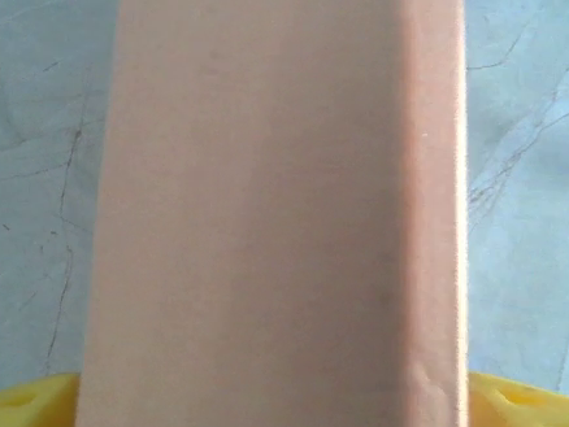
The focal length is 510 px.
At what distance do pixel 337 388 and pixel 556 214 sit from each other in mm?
162

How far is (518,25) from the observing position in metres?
0.20

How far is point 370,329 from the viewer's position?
7.0cm

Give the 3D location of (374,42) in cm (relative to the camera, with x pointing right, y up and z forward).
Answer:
(1.4, 2.6, 7.7)

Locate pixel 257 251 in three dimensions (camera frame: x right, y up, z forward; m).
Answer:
(-0.004, -0.005, 0.072)

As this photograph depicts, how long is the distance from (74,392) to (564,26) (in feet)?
0.73

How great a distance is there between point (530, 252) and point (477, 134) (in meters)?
0.05

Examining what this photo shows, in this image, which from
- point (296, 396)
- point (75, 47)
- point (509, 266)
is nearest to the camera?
point (296, 396)

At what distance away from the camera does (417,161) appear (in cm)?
7.5

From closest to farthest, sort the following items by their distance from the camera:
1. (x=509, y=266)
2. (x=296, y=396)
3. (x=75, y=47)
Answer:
(x=296, y=396), (x=75, y=47), (x=509, y=266)

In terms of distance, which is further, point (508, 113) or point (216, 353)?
point (508, 113)

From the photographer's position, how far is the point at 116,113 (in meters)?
0.08

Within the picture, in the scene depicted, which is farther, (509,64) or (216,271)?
(509,64)

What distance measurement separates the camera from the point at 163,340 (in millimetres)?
70

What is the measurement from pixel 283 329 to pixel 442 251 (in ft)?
0.08

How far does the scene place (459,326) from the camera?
0.07 m

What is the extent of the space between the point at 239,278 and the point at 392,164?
0.03m

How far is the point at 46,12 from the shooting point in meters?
0.16

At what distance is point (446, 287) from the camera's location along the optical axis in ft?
0.24

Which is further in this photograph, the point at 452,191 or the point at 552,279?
the point at 552,279

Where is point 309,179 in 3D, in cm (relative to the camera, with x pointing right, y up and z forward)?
(0.4, 0.5, 7.3)

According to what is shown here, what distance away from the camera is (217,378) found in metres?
0.07
